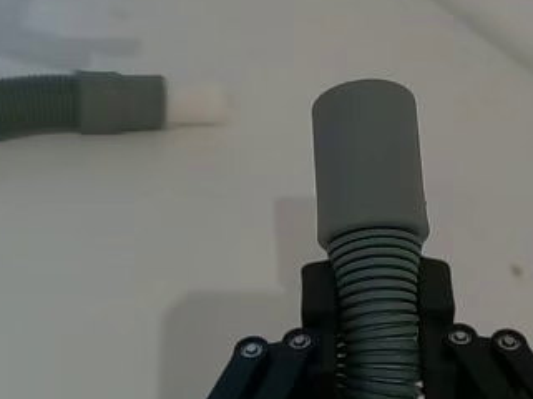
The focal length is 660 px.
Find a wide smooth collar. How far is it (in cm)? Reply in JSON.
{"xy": [367, 160], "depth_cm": 16.8}
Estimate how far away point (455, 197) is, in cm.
33.7
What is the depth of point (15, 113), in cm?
27.8
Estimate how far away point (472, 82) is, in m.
0.405
